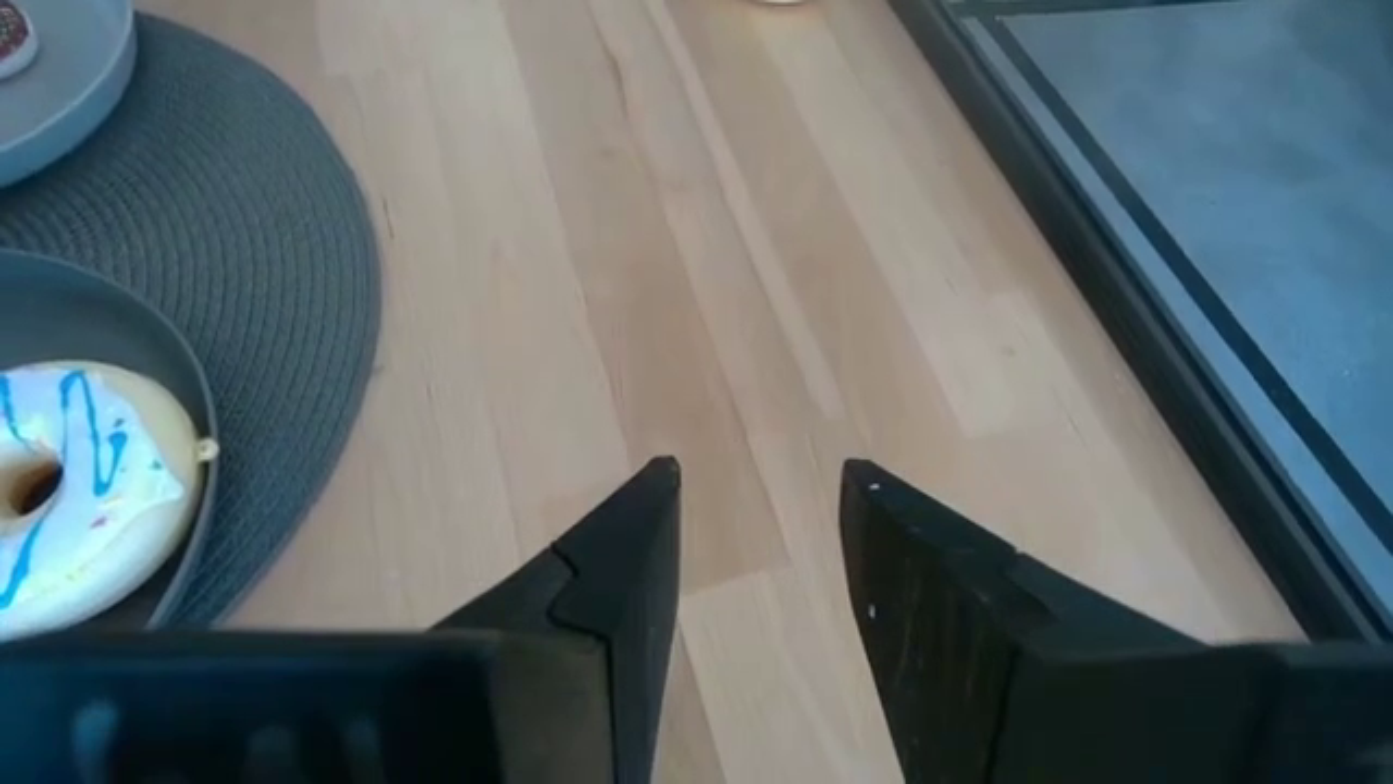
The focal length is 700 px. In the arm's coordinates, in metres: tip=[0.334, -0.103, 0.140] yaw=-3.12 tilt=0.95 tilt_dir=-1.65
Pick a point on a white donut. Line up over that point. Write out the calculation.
White donut: pixel (99, 434)
Spot straight below the gripper: (665, 688)
Offset right in the image ≈ -0.171 m
Offset up in the image ≈ 0.055 m
Image right, in the arm's axes = (cos(yaw), sin(yaw)) = (cos(-3.12), sin(-3.12)) = (-1.000, -0.022)
Image up, in the arm's axes = (-sin(yaw), cos(yaw)) = (0.022, -1.000)
Move = offset right × image right + offset up × image up = -0.171 × (-1.000, -0.022) + 0.055 × (0.022, -1.000) = (0.172, -0.051) m
New position = tip + move = (0.334, -0.103) + (0.172, -0.051) = (0.506, -0.154) m
Distance to move = √(0.172² + (-0.051)²) = 0.179 m
Lined up before the move (within 0.02 m)? 0.179 ≥ 0.02, so no
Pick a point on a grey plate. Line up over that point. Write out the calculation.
Grey plate: pixel (75, 316)
Spot straight below the gripper: (665, 688)
Offset right in the image ≈ -0.217 m
Offset up in the image ≈ 0.112 m
Image right, in the arm's axes = (cos(yaw), sin(yaw)) = (cos(-3.12), sin(-3.12)) = (-1.000, -0.022)
Image up, in the arm's axes = (-sin(yaw), cos(yaw)) = (0.022, -1.000)
Move = offset right × image right + offset up × image up = -0.217 × (-1.000, -0.022) + 0.112 × (0.022, -1.000) = (0.219, -0.107) m
New position = tip + move = (0.334, -0.103) + (0.219, -0.107) = (0.553, -0.210) m
Distance to move = √(0.219² + (-0.107)²) = 0.244 m
Lined up before the move (within 0.02 m)? 0.244 ≥ 0.02, so no
